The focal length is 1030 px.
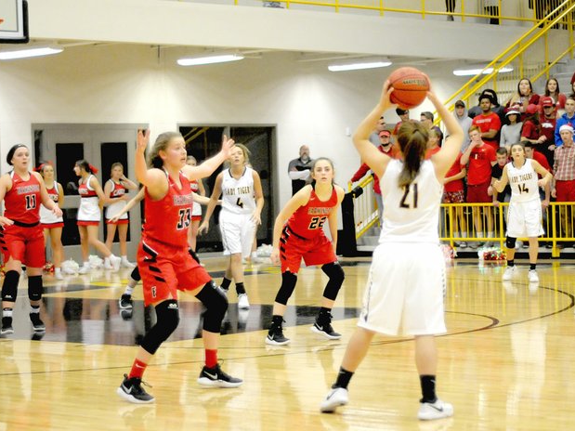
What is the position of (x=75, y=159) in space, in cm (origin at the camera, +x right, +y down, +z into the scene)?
(-402, -107, 1956)

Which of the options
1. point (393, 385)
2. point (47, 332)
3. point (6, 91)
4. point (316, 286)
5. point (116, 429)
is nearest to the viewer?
point (116, 429)

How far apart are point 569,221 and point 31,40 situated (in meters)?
9.76

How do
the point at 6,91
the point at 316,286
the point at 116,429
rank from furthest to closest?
the point at 6,91 > the point at 316,286 > the point at 116,429

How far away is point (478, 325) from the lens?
1050cm

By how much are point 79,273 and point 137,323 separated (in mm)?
7057

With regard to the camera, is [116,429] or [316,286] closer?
[116,429]

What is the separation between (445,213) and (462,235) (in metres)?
0.62

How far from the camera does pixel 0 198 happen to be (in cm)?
1057

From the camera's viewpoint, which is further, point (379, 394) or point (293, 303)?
point (293, 303)

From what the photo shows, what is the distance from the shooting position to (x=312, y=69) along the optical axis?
22924 mm

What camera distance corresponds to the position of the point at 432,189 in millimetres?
6304

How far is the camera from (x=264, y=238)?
73.8ft

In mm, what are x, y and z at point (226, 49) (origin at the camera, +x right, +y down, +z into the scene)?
(-1168, -3159, 19667)

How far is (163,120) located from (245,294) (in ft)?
28.1

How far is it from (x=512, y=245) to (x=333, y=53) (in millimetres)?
7337

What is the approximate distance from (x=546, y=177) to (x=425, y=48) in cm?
782

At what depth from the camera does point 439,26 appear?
2233cm

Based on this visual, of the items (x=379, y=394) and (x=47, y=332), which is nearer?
(x=379, y=394)

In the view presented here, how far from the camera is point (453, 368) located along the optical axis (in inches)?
319

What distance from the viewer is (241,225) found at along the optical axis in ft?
43.3

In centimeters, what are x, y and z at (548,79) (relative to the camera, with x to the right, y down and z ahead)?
(528, -275, 2090)

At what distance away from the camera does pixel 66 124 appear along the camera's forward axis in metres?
19.2
